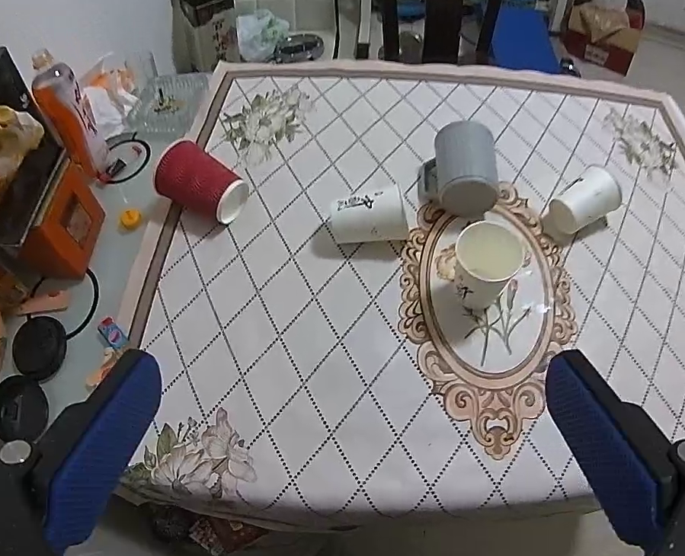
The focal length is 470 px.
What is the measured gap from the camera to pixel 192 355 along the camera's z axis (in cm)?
52.6

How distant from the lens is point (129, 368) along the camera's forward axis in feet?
0.328

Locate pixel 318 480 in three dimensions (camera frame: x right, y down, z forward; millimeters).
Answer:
(-24, 209, 451)

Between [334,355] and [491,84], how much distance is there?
0.564m

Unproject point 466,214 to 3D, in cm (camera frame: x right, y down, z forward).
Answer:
(16.6, -8.3, 60.6)

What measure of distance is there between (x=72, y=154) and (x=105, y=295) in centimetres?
23.9

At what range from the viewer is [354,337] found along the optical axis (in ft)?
1.745

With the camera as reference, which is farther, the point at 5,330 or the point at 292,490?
the point at 5,330

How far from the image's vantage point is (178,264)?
0.589 meters

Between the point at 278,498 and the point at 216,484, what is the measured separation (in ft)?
0.219

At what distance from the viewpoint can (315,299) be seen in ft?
1.832

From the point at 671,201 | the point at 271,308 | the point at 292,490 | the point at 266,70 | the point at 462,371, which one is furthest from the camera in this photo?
the point at 266,70

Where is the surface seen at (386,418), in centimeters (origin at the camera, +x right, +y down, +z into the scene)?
(4.6, 15.0, 48.3)

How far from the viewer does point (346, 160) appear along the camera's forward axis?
2.208 feet

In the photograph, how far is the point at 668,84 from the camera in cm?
193.7

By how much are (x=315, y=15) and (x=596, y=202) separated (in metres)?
1.199

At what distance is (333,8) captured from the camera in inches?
52.96

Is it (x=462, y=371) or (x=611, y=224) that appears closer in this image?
(x=462, y=371)

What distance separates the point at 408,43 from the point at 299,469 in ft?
5.276

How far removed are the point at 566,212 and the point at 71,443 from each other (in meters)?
0.604

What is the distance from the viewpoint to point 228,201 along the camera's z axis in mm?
592

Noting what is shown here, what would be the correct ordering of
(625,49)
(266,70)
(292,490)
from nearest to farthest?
(292,490) < (266,70) < (625,49)

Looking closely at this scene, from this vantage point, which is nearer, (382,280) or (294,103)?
(382,280)
